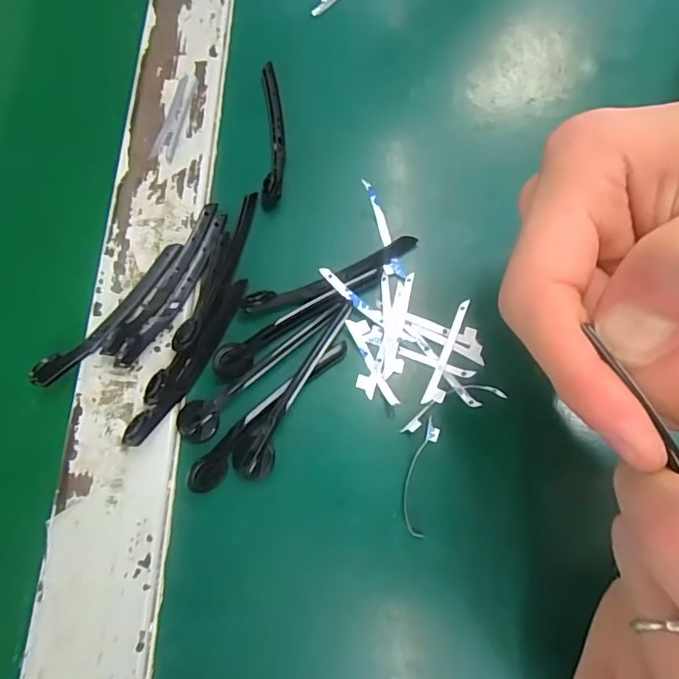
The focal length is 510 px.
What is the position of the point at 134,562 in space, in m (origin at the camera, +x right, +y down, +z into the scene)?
(-0.069, 0.075, 0.170)

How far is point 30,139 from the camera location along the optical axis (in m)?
1.003

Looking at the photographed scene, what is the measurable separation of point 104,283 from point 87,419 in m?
0.054

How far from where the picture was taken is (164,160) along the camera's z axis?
0.219 metres

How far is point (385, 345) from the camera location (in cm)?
19.1

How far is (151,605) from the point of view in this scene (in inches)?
6.56

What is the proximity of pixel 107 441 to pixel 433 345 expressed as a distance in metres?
0.125

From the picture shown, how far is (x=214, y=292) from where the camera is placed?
0.649ft

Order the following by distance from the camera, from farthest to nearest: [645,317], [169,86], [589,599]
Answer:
1. [169,86]
2. [589,599]
3. [645,317]

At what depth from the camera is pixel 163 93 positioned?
23.1 cm

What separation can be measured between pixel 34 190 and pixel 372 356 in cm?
108.8

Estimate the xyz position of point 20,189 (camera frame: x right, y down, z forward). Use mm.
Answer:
(-634, -299, 1008)

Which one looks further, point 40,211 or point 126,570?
point 40,211

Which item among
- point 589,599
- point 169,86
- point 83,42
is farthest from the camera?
point 83,42

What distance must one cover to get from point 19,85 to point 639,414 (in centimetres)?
116.8

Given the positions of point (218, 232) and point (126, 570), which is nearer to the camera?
point (126, 570)

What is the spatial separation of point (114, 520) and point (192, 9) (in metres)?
0.234

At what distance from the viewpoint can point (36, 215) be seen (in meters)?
1.020

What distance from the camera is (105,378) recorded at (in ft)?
0.623

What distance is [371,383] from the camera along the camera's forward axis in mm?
189

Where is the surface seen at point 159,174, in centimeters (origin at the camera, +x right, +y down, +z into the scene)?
(-7.7, -7.1, 21.7)
